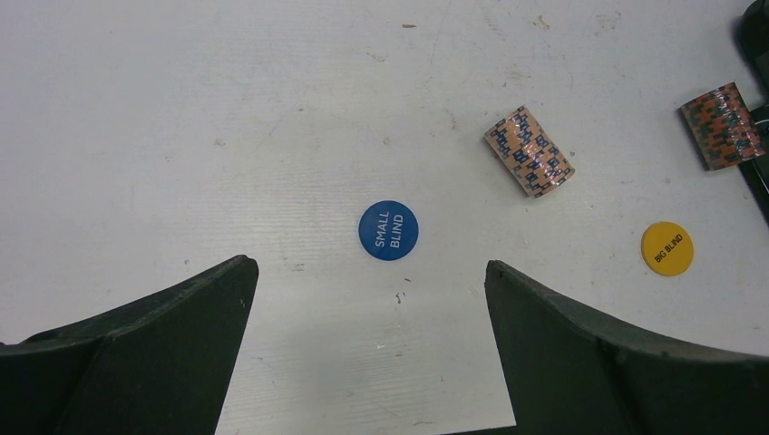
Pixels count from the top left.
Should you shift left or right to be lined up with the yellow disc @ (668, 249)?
right
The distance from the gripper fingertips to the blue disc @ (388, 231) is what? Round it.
approximately 17 cm
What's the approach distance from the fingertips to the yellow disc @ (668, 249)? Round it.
approximately 12 cm
